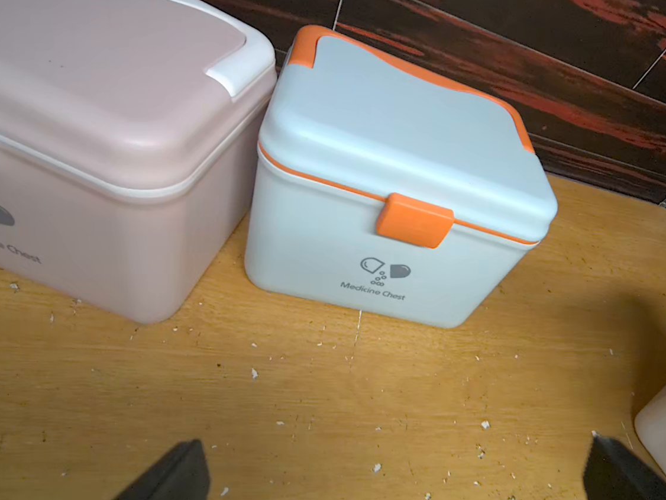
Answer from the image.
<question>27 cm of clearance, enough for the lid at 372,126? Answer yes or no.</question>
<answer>Yes.</answer>
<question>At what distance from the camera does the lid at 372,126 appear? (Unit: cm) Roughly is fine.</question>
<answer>26</answer>
